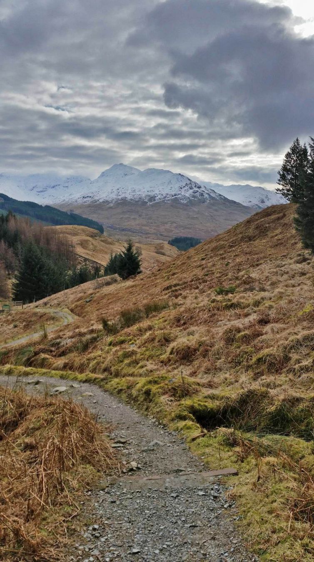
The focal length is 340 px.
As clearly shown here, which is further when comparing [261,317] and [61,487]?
[261,317]

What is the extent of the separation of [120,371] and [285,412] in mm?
7565

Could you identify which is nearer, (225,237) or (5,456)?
(5,456)

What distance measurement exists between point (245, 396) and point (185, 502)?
380cm

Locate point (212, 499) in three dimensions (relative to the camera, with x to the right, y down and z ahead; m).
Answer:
(0.96, 3.80, 5.84)

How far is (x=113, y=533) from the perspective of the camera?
5.17m

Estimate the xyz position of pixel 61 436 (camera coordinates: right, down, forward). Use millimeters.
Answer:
(-1988, 3236, 6984)

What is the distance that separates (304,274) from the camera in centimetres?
2045

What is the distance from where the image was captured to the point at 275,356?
10.5 m

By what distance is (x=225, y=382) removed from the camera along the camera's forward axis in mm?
10539

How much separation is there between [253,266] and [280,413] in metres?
19.7

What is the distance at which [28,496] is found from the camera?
5.57 m

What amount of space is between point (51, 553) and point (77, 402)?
697 cm

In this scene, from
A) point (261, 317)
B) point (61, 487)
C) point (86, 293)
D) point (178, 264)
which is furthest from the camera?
point (86, 293)

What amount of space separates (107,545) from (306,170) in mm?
29290

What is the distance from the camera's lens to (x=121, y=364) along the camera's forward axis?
14.6 m

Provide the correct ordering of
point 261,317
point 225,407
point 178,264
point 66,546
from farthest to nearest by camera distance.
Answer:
1. point 178,264
2. point 261,317
3. point 225,407
4. point 66,546

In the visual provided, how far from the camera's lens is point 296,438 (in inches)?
291

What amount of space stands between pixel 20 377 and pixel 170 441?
1100 centimetres

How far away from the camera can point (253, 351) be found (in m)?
11.4

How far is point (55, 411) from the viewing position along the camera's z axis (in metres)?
8.48

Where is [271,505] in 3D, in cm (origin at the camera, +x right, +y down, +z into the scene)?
(180, 353, 529)
